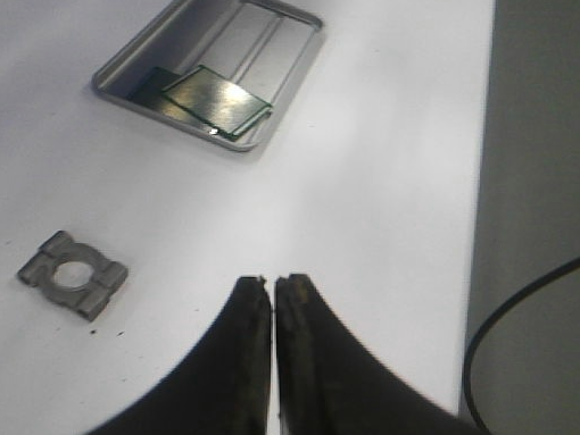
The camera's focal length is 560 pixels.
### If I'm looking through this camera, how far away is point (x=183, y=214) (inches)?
roughly 15.4 in

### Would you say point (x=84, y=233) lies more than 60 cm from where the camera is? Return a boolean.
false

